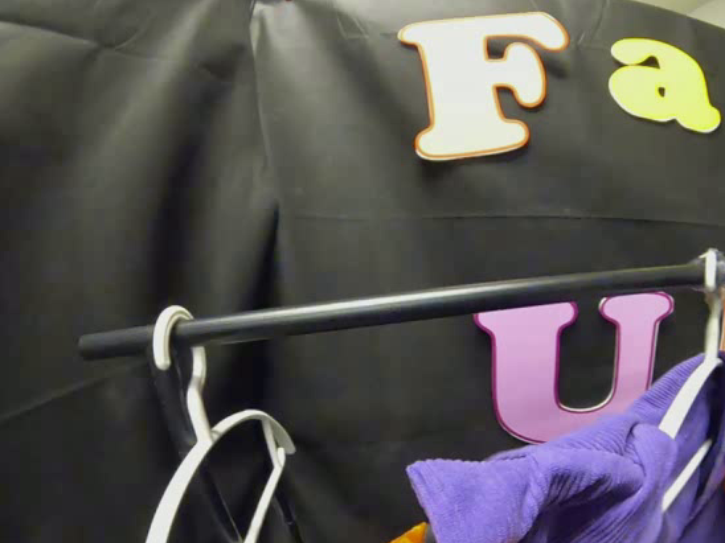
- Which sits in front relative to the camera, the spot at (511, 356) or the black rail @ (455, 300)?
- The black rail @ (455, 300).
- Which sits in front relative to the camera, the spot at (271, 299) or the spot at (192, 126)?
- The spot at (192, 126).
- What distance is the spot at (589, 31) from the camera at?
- 567 mm.
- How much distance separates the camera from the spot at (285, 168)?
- 595 mm.
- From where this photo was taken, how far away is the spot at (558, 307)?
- 560 mm.
